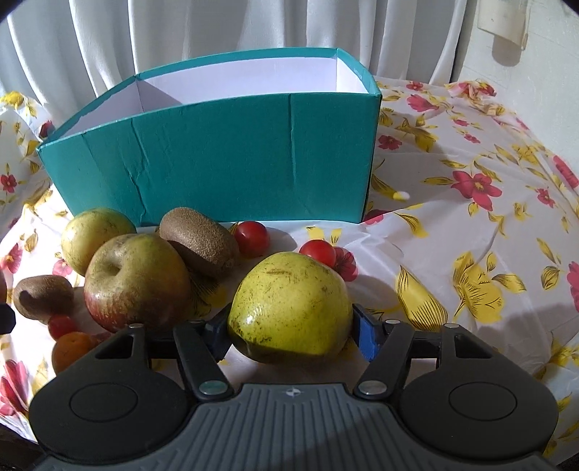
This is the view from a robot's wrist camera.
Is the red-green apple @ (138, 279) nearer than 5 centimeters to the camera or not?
no
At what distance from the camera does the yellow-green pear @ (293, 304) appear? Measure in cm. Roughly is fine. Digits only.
10
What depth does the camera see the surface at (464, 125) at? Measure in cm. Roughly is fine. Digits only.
37
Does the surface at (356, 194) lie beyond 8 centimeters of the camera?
yes
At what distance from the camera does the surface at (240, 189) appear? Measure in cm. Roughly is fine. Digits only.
19
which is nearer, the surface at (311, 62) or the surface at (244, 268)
surface at (244, 268)
